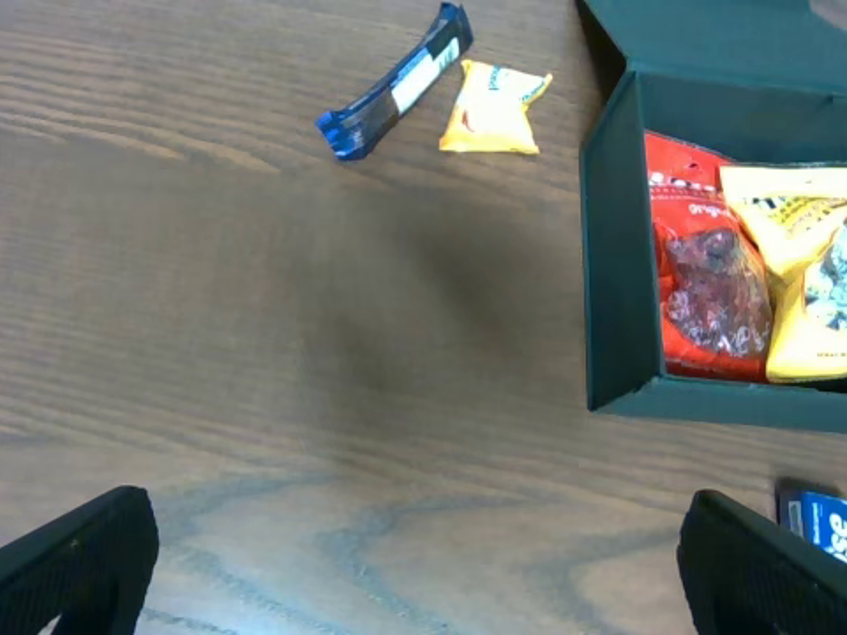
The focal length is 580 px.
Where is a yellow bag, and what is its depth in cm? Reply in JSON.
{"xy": [489, 129], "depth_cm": 36.4}
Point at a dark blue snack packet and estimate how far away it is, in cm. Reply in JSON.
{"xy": [352, 126], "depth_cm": 35.3}
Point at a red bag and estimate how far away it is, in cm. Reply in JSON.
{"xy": [717, 318], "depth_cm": 31.2}
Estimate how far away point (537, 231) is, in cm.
36.7
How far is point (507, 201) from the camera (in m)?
0.373
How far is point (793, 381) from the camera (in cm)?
30.9
